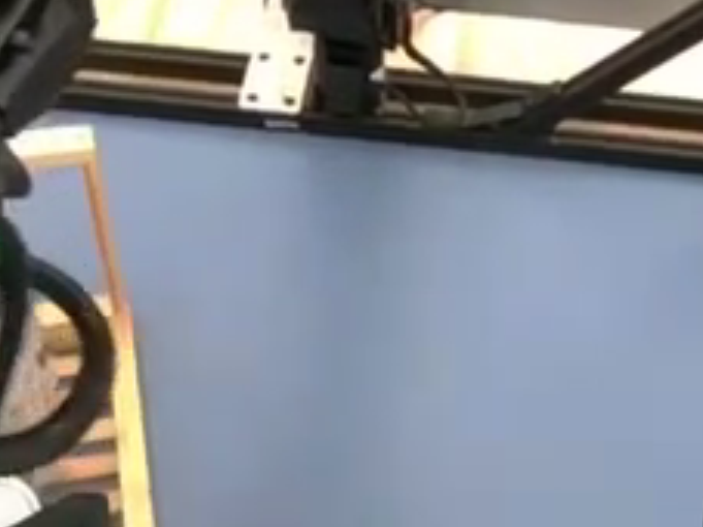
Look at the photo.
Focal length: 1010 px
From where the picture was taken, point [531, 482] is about 616 mm away.
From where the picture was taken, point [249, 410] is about 644 mm away.
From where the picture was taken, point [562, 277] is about 740 mm away.
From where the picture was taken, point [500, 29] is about 935 mm away.
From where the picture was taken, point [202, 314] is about 698 mm away.
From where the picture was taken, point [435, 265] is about 742 mm away.
